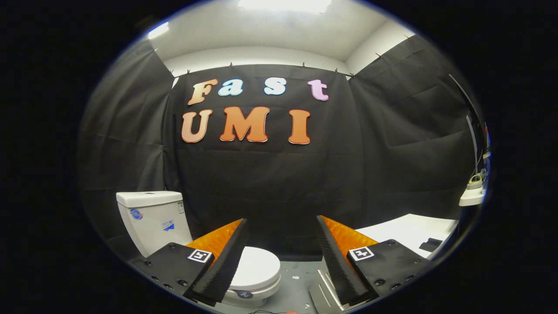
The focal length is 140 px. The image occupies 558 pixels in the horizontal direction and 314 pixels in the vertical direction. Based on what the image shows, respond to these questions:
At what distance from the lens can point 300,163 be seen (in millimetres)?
1226

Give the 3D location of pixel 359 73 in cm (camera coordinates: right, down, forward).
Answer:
(95.7, -124.3, 121.5)

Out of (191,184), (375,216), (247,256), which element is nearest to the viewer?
(247,256)

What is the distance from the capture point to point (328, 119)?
1286 mm

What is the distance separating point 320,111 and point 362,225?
142.6cm

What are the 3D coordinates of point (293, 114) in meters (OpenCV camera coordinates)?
(0.097, -0.497, 1.273)

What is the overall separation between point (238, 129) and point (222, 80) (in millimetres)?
839

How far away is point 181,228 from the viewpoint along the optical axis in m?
0.516

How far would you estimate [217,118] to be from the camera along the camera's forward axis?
1246 mm

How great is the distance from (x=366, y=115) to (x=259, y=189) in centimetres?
136.0

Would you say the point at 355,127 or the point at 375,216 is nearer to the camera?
the point at 375,216

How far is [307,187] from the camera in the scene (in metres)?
1.208

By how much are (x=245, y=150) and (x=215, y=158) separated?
315mm

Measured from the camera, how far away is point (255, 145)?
1229 mm

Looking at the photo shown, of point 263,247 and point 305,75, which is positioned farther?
point 305,75

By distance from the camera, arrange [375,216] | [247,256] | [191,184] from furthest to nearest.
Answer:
[191,184] → [375,216] → [247,256]

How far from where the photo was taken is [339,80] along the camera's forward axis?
1.359 metres

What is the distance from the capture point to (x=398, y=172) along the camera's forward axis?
889mm

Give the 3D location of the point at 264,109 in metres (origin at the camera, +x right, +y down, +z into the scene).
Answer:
(-0.178, -0.548, 1.260)

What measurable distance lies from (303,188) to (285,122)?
70.3 centimetres

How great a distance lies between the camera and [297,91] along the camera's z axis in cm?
130.7

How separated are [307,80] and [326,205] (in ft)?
5.028

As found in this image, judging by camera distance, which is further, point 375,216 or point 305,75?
point 305,75
